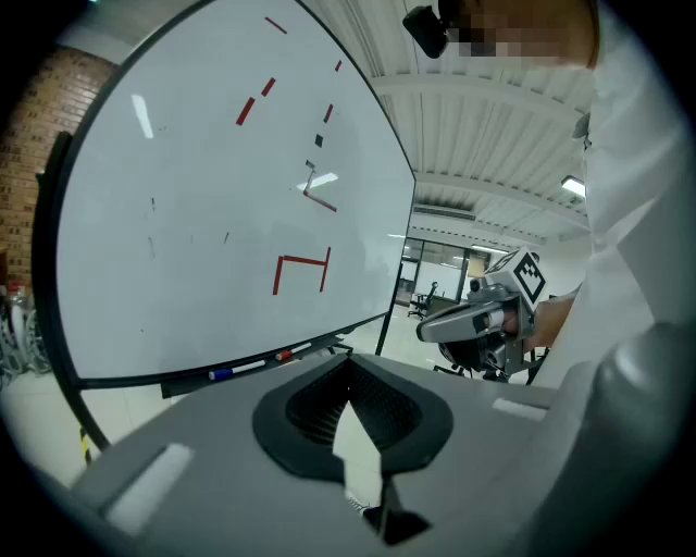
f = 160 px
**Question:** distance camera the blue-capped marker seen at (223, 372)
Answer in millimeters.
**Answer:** 226 mm.

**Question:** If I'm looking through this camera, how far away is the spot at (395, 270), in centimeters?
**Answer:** 92.8 cm.

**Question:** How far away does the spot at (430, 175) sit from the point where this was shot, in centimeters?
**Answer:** 222.1 cm.

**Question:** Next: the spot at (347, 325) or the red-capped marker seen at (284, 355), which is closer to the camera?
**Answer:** The red-capped marker seen at (284, 355).

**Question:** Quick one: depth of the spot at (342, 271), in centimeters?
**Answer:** 50.2 cm.

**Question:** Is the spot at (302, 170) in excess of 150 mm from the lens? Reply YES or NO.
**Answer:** YES.

